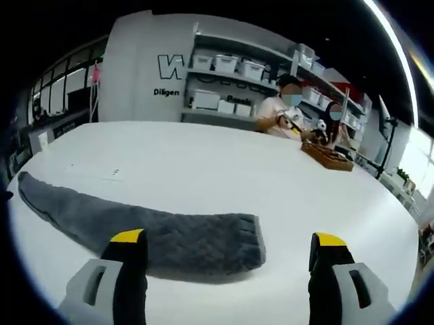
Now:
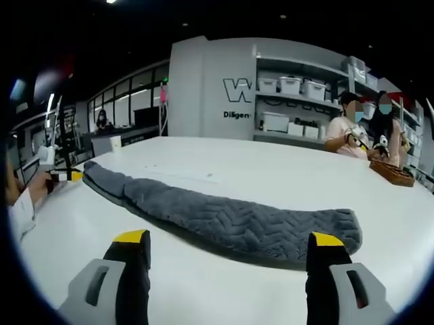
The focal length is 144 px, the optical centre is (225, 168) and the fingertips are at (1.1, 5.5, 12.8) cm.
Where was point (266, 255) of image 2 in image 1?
[160, 269]
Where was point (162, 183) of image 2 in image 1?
[72, 191]
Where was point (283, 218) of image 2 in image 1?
[174, 226]
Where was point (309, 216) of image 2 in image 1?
[204, 223]
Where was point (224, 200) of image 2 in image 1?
[118, 206]
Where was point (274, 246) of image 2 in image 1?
[162, 260]
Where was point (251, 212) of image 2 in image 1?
[140, 221]
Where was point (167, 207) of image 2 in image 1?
[74, 221]
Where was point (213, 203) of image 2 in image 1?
[108, 212]
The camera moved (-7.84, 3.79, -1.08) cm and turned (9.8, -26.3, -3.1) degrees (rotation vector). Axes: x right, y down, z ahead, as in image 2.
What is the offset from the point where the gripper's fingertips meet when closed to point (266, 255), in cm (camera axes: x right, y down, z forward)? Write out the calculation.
Same point in image 1: (160, 269)
Lens distortion: too large to triangulate
Depth: about 14.6 cm
Right of the camera: about 5.0 cm
Down from the camera: about 10.5 cm
From the fingertips = (right, down, depth) - fingertips = (5.0, 10.5, 14.6) - (1.1, 5.5, 12.8) = (3.9, 5.0, 1.8) cm
Is that point where the fingertips would close? no
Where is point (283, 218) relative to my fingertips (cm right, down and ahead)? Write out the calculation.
Same point in image 1: (174, 226)
Lens distortion: too large to triangulate
Depth: about 19.0 cm
Right of the camera: about 8.6 cm
Down from the camera: about 7.3 cm
From the fingertips = (right, down, depth) - fingertips = (8.6, 7.3, 19.0) - (1.1, 5.5, 12.8) = (7.5, 1.8, 6.2) cm
Is that point where the fingertips would close? no
